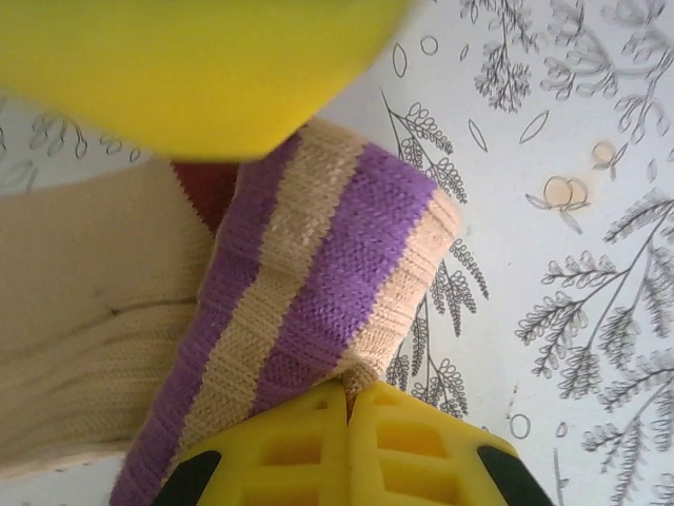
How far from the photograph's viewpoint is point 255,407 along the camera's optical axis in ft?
0.248

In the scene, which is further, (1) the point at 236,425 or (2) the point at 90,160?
(2) the point at 90,160

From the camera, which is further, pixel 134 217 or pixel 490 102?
pixel 490 102

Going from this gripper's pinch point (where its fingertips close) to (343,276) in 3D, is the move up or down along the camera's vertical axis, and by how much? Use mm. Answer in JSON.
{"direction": "up", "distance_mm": 30}

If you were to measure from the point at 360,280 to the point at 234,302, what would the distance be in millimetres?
25

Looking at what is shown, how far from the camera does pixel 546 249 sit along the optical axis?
0.121 metres

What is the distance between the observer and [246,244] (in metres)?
0.079

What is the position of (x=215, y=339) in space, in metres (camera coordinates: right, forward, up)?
(-0.024, 0.078, -0.016)

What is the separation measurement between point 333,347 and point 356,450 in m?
0.018

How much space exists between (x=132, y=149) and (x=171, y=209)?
3.1 centimetres

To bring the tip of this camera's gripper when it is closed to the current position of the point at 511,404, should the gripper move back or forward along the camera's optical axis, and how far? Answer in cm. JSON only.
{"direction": "forward", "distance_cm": 2.0}

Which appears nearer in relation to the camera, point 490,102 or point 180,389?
point 180,389

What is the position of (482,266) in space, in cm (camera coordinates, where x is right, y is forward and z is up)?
(4.1, 11.9, -0.4)

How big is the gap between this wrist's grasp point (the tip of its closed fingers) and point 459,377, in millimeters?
37

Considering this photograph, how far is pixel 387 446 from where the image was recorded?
0.238 feet

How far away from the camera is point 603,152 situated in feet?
0.416

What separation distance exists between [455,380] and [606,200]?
7.2 cm

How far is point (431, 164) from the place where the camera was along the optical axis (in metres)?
0.124

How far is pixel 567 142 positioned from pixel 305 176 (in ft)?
0.312

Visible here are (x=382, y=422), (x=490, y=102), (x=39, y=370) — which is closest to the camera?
(x=382, y=422)

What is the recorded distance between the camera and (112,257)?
107 millimetres

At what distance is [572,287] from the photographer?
0.392 ft

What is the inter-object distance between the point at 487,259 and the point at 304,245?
6.7cm

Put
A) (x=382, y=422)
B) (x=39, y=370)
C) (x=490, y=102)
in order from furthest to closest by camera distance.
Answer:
(x=490, y=102)
(x=39, y=370)
(x=382, y=422)

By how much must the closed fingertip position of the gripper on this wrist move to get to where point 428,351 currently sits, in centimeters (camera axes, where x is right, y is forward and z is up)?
(2.3, 2.1, 0.7)

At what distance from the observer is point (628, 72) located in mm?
132

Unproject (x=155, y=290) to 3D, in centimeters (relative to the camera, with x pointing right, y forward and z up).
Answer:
(-4.6, 10.1, -0.9)
